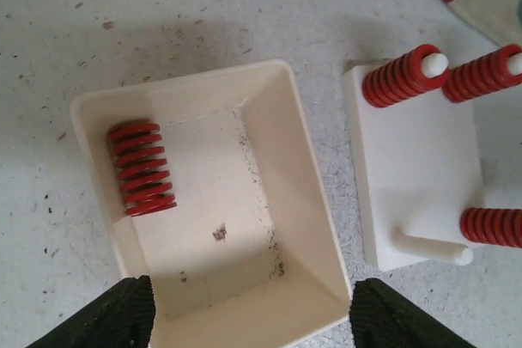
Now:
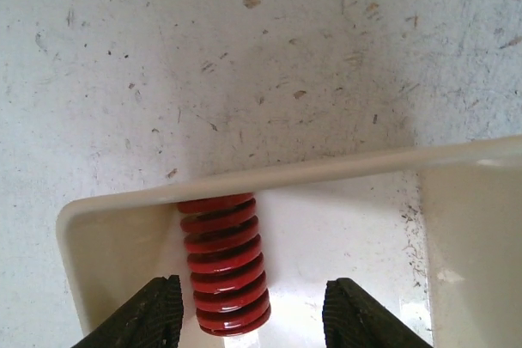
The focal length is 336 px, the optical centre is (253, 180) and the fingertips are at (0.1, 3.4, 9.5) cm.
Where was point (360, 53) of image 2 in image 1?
[177, 55]
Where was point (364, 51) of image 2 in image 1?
[179, 54]
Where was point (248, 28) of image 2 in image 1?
[107, 41]
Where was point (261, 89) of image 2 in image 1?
[121, 77]
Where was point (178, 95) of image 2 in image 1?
[61, 82]
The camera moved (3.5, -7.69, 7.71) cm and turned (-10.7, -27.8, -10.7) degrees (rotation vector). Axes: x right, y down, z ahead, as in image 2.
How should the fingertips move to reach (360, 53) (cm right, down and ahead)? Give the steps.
Match in image 1: (177, 55)
Lens distortion: small
With the camera's turn undone = (177, 55) rotated by (10.7, 27.8, 10.7) degrees = (379, -26)
Disparity in y = -26 − 53 = -79 px
Pixels from centre = -26 − 180 = -206 px
Depth = (focal length × move down − pixels from centre × move ahead) / disparity = (336 × (-7.69) − (-206) × 7.71) / (-79) = (-2583.84 − (-1588.26)) / (-79) = -995.58 / (-79) = 12.6 cm
Right of the camera = (x − centre x) × depth / focal length = (360 − 253) × 12.6 / 336 = 4.0 cm
Down from the camera = (y − centre y) × depth / focal length = (53 − 180) × 12.6 / 336 = -4.8 cm
Offset = (right, down, depth) − fingertips = (4.0, -4.8, 12.6) − (0.1, 3.4, 9.5) = (3.9, -8.2, 3.1) cm
If I closed now, would that point be between the fingertips? no
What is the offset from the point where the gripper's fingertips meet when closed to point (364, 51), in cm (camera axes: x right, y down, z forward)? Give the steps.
Match in image 1: (179, 54)
Lens distortion: small
With the camera's turn undone = (179, 54) rotated by (10.7, 27.8, 10.7) degrees = (381, -27)
Disparity in y = -27 − 51 = -78 px
Pixels from centre = -27 − 180 = -207 px
Depth = (focal length × move down − pixels from centre × move ahead) / disparity = (336 × (-7.69) − (-207) × 7.71) / (-78) = (-2583.84 − (-1595.97)) / (-78) = -987.87 / (-78) = 12.7 cm
Right of the camera = (x − centre x) × depth / focal length = (364 − 253) × 12.7 / 336 = 4.2 cm
Down from the camera = (y − centre y) × depth / focal length = (51 − 180) × 12.7 / 336 = -4.9 cm
Offset = (right, down, depth) − fingertips = (4.2, -4.9, 12.7) − (0.1, 3.4, 9.5) = (4.1, -8.3, 3.2) cm
If I closed now, would that point be between the fingertips? no
